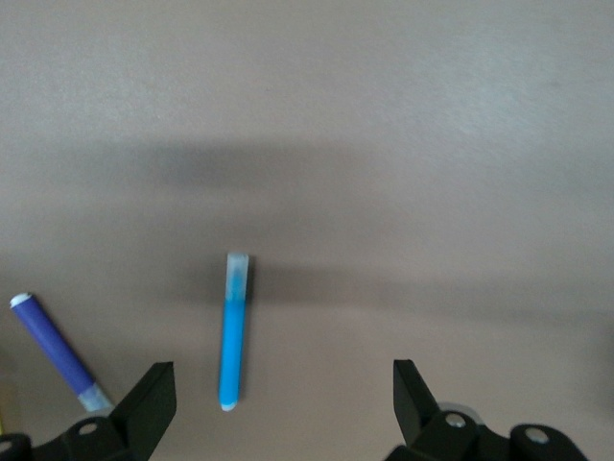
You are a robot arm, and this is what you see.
**Sideways, where's the blue marker near [24, 304] compared to the fingertips?
Options: 22.0 centimeters to the right | 22.0 centimeters to the left**
22.0 centimeters to the left

**gripper pushed 30 centimeters where it points... still short of the blue marker near [24, 304]?
Options: No | Yes**
No

